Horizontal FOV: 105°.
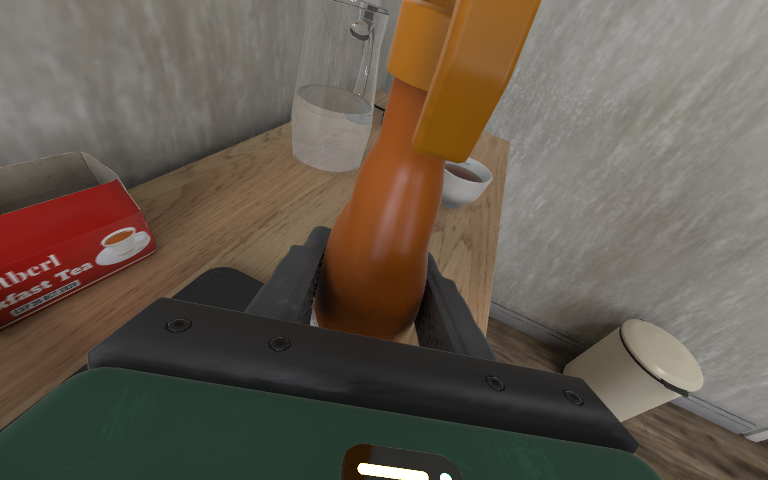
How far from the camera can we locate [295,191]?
405 millimetres

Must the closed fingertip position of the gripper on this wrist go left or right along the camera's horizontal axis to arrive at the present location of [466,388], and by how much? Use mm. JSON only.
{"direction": "right", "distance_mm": 27}

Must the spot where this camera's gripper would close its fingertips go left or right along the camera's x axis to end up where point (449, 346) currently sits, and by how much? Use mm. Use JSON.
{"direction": "right", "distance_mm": 31}

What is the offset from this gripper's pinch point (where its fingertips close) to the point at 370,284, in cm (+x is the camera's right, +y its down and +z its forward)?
(0.3, 0.7, -7.0)

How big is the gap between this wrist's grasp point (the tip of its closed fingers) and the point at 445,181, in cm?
28.3

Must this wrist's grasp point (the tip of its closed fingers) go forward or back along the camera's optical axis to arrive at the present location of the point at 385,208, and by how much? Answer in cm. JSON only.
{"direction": "back", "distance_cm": 7.6}

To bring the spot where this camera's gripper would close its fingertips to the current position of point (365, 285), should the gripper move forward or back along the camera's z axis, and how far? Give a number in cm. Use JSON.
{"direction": "back", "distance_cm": 7.0}

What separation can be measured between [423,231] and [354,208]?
28mm

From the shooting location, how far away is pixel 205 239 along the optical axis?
0.31 m

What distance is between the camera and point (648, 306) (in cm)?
111.1

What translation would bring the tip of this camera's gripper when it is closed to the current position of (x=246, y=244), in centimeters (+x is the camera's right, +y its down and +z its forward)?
(-13.7, -0.5, 13.0)

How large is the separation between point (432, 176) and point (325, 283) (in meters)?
0.06

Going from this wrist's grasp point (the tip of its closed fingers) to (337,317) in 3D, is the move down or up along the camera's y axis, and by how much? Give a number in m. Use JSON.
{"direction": "down", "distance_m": 0.022}

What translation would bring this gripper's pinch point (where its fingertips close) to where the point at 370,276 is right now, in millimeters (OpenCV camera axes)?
(3, 4, -71)

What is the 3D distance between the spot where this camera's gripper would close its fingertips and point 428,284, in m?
0.06

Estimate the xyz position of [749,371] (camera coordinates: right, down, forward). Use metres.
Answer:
(1.360, 0.489, 1.109)

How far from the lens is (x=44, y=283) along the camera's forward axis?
0.21m

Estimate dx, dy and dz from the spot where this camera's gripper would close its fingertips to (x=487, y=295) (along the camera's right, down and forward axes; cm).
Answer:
(13.0, 5.5, 16.4)

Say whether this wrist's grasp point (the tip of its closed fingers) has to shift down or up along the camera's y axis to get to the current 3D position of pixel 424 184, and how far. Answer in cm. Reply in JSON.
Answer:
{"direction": "up", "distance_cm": 3.0}

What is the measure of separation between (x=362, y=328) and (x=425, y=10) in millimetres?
108
